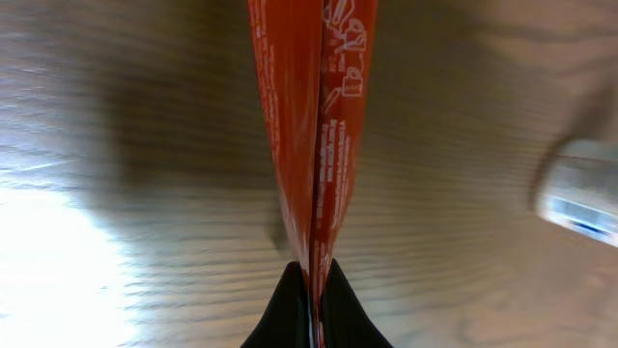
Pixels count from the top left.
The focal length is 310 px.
Compare the depth of the point at (451, 244) and the point at (431, 194). Which is farther?
Answer:
The point at (451, 244)
Work out how far the point at (444, 286) is from the point at (431, 194). (Unit: mm)
Answer:
81 millimeters
As seen in the photo, which lies farther from the camera: the point at (571, 115) or the point at (415, 68)?
Answer:
The point at (571, 115)
Range to the point at (444, 286) (mm)?
Answer:
214 millimeters
How far back from the lens is the point at (252, 210) (mm)?
Answer:
124 millimeters
Determine the distance from the point at (571, 115) to the point at (451, 244). (Unit: mm)
Answer:
137 millimeters
